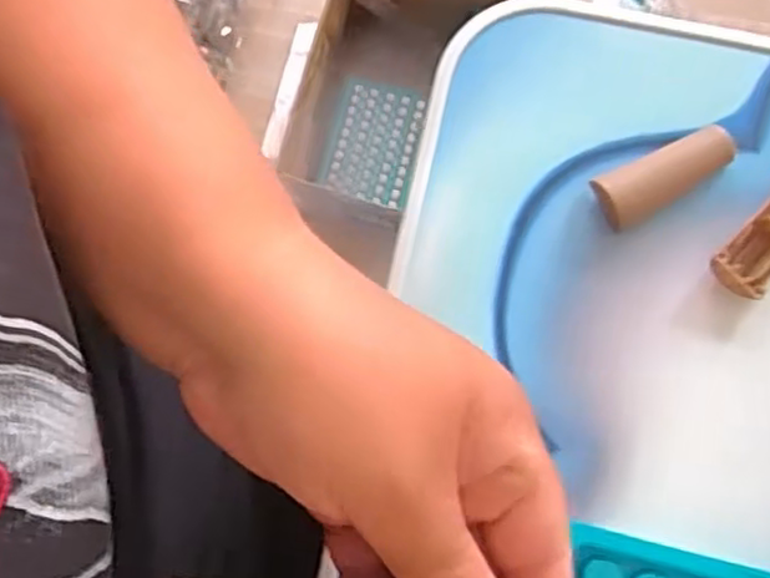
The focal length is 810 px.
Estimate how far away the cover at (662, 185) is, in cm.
28.9
